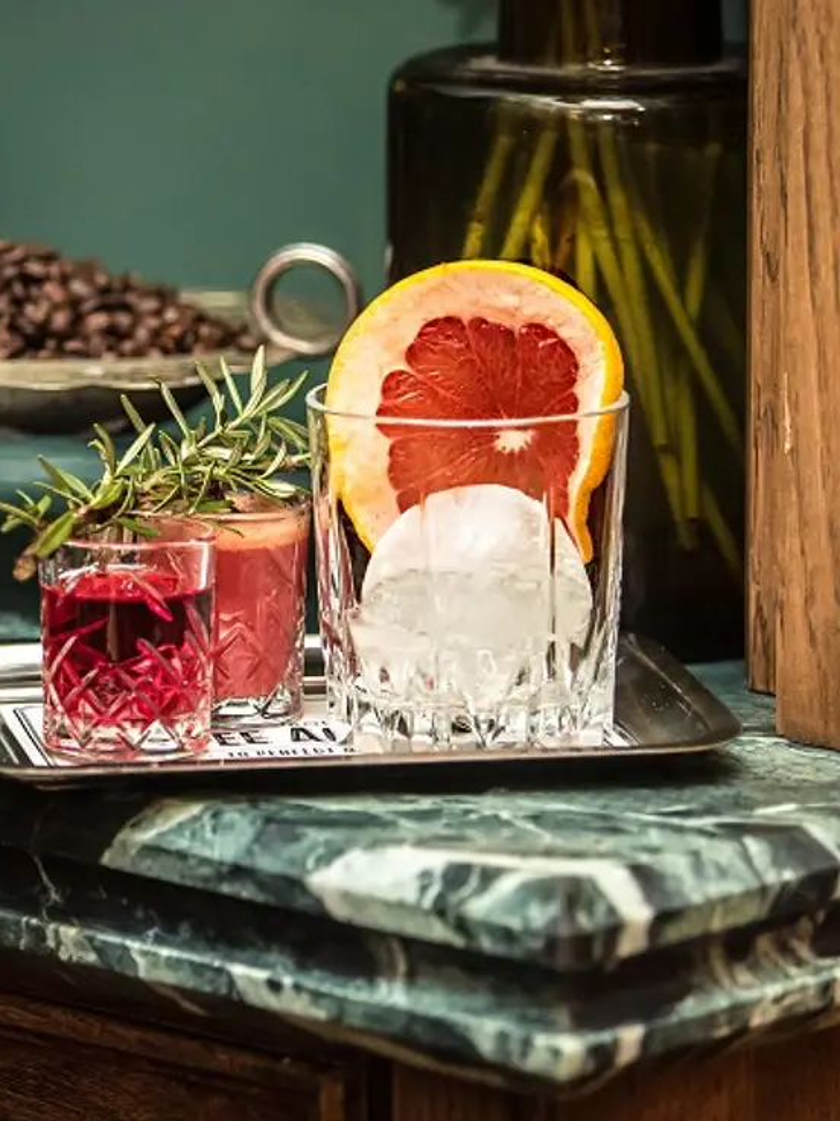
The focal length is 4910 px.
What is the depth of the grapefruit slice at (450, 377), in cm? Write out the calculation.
Endpoints: (582, 293), (582, 561)
Physical span ≈ 7.6 cm
Span in the image = 561 - 293 = 268 px
Distance from the camera = focal length * physical span / span in the image = 4910 * 7.6 / 268 = 139.2 cm
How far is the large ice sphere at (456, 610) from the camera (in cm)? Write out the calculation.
Endpoints: (349, 620), (590, 620)
Physical span ≈ 6.7 cm
Span in the image = 590 - 349 = 241 px
Distance from the camera = focal length * physical span / span in the image = 4910 * 6.7 / 241 = 136.5 cm
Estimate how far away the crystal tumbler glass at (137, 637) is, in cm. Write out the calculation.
Endpoints: (126, 541), (126, 761)
Physical span ≈ 6.2 cm
Span in the image = 761 - 541 = 220 px
Distance from the camera = focal length * physical span / span in the image = 4910 * 6.2 / 220 = 138.4 cm
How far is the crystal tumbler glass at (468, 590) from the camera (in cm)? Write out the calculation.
Endpoints: (462, 421), (462, 750)
Physical span ≈ 9.2 cm
Span in the image = 750 - 421 = 329 px
Distance from the camera = focal length * physical span / span in the image = 4910 * 9.2 / 329 = 137.3 cm
